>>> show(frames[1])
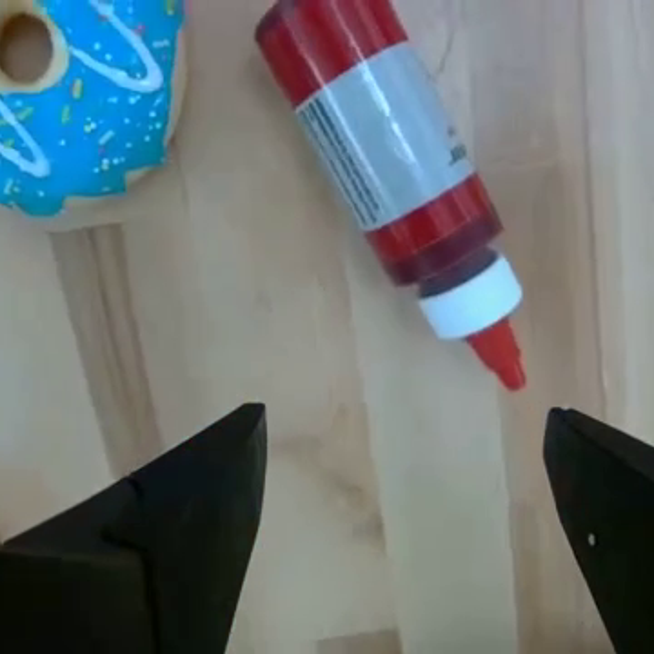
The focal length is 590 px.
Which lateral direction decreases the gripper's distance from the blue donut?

Left.

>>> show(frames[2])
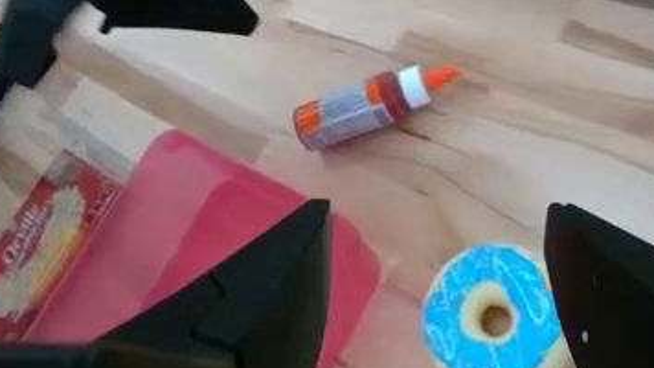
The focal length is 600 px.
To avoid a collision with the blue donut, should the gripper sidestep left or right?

Left.

